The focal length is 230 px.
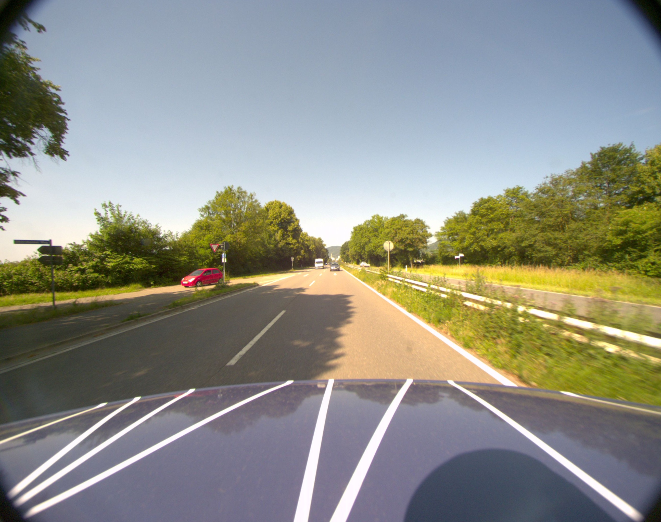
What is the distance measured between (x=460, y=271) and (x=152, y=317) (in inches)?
1109

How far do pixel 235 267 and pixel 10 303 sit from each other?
862 inches

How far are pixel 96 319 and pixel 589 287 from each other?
74.2 ft

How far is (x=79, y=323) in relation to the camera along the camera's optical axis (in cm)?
738

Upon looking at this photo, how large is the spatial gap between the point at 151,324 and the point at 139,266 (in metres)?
16.3

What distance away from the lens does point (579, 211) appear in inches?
961

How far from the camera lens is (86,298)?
14900 mm

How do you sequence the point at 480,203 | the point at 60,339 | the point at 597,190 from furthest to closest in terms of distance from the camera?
the point at 480,203, the point at 597,190, the point at 60,339

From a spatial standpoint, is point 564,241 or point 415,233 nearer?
point 564,241

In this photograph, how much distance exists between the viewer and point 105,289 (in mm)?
17961

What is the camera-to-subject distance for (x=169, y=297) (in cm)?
1459

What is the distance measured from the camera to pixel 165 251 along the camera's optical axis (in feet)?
77.4

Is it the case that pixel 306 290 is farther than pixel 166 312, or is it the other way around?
pixel 306 290

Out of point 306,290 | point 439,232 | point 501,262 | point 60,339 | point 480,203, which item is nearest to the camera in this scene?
point 60,339

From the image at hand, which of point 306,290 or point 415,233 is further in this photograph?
point 415,233

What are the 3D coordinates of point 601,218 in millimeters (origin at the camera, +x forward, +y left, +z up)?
(23619, -27454, 4638)

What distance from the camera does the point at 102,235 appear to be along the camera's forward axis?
1976 centimetres

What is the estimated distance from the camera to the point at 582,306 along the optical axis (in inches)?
350

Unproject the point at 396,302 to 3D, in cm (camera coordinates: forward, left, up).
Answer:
(838, -234, -140)

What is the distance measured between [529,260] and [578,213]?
9712mm

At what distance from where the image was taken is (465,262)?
45.8 meters

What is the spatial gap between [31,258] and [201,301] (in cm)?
1677

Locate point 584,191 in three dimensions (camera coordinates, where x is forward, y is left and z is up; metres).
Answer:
(22.68, -24.68, 7.01)
